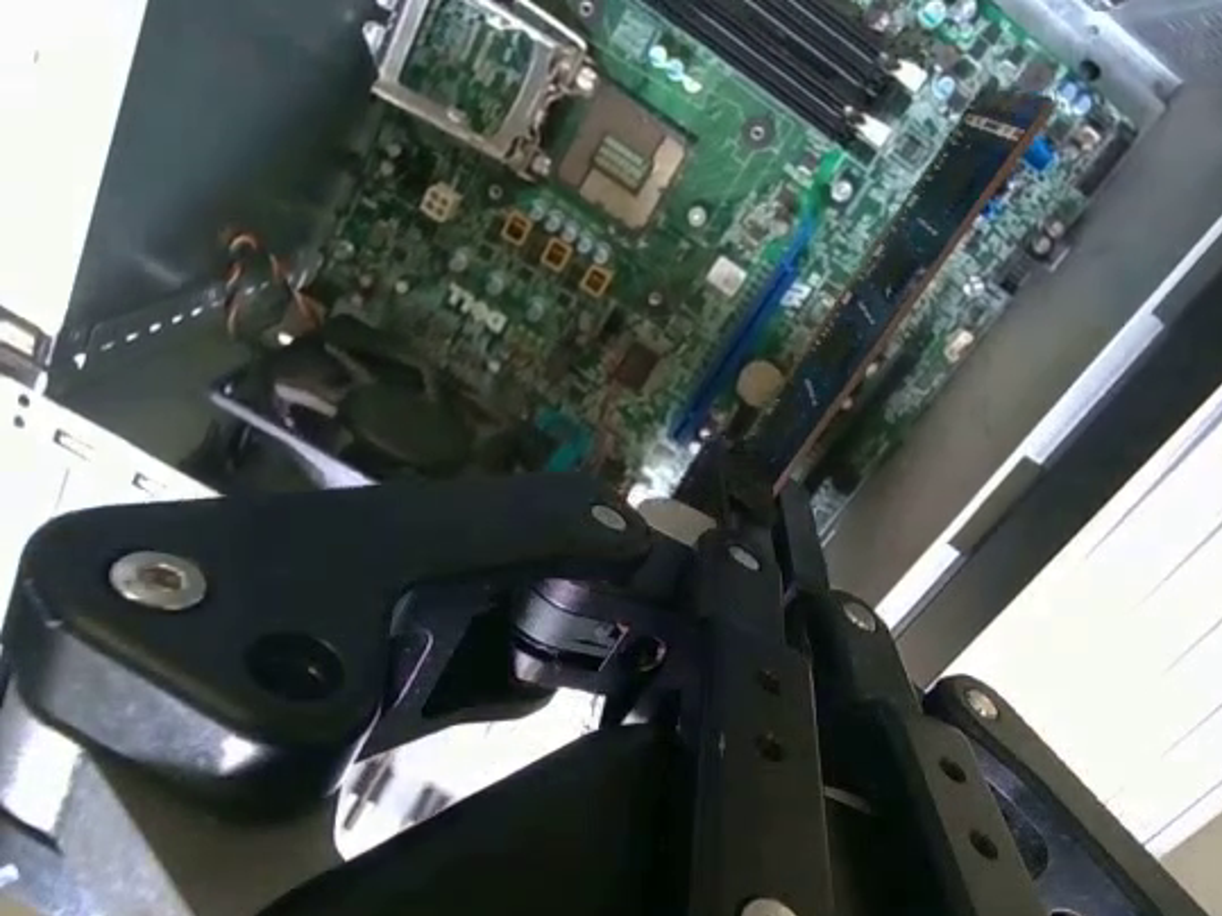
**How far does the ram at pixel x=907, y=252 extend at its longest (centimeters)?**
7.4 cm.

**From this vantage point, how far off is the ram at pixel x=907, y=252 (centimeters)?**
14.9 cm.

